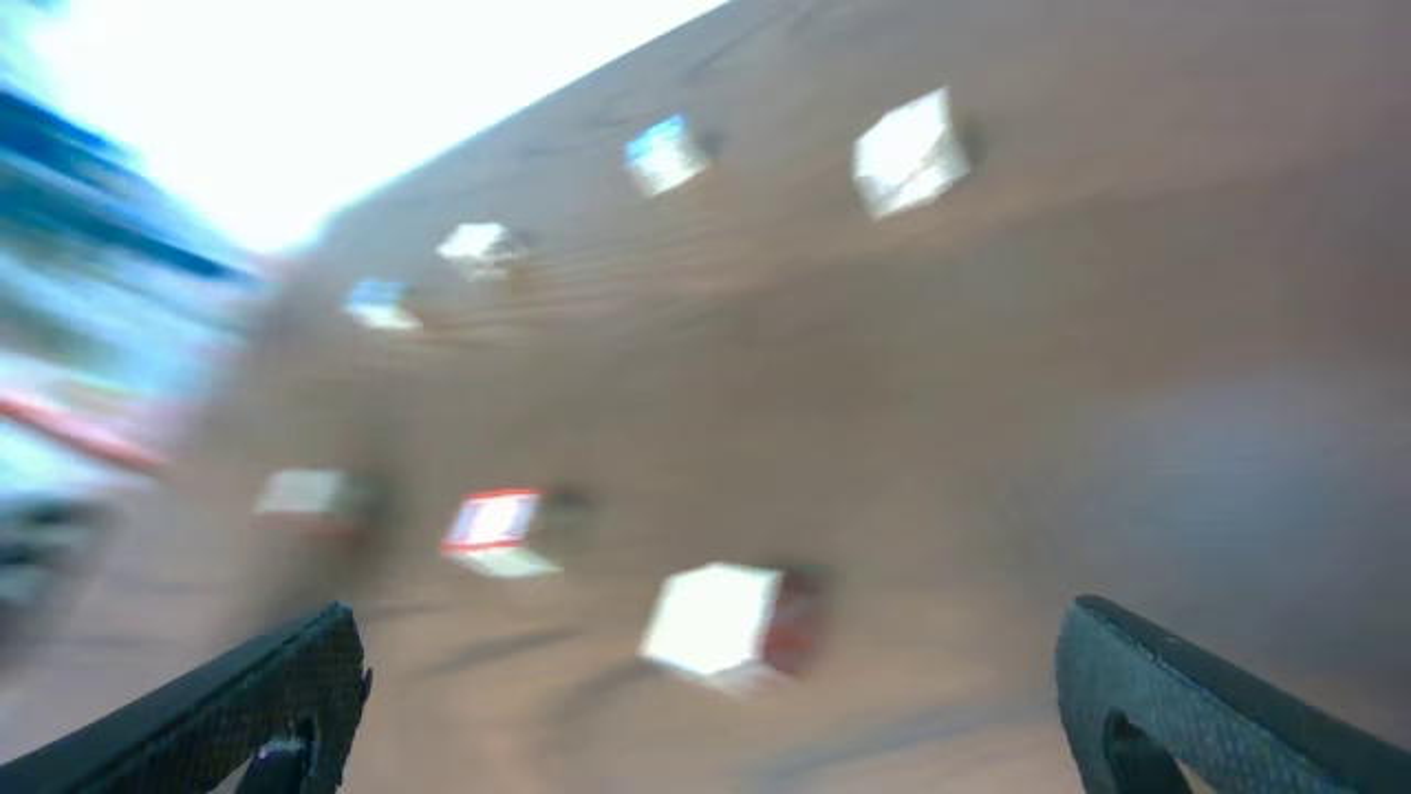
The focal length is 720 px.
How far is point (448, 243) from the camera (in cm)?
64.6
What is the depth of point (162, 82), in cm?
85.5
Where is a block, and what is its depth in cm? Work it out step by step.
Location: (909, 153)
Edges: (891, 112), (929, 202)
Size in pixels = √((929 - 891)² + (202 - 112)²) = 98 px
Actual size ≈ 4.3 cm
Depth = focal length × actual size / size in pixels = 720 × 4.3 / 98 = 31.6 cm
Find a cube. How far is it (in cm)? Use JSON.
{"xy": [733, 629], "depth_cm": 22.6}
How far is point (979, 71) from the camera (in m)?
0.351
